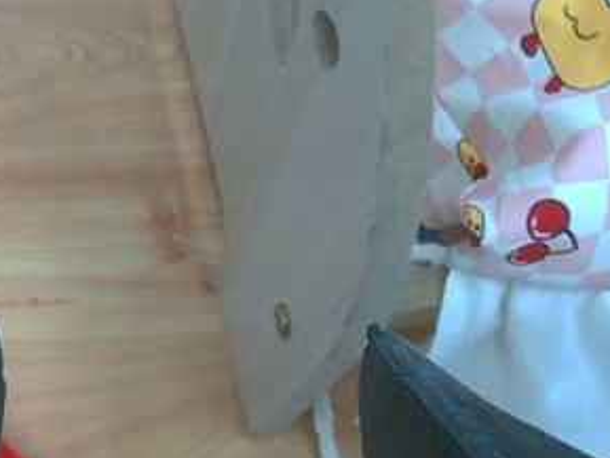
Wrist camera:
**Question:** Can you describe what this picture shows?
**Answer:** A close view from a gripper camera shows a flat wooden piece over a wood-grain surface, with patterned and white fabric to the right.

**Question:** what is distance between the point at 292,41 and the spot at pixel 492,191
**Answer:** Approx. 7.3cm

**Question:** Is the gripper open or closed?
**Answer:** It can't be told for certain, because only part of the gripper shows at the edge of the photo.

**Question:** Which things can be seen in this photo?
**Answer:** There is a flat greyish wooden piece with holes, a wood-grain surface, a pink and white checked cloth with cartoon figures, a plain white cloth, a bit of white cord and a dark gripper part.

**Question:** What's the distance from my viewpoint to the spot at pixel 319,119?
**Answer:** Approx. 24.5cm

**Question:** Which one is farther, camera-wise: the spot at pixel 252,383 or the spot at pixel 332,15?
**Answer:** The spot at pixel 252,383

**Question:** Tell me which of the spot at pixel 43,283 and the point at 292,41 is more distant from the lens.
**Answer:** The spot at pixel 43,283

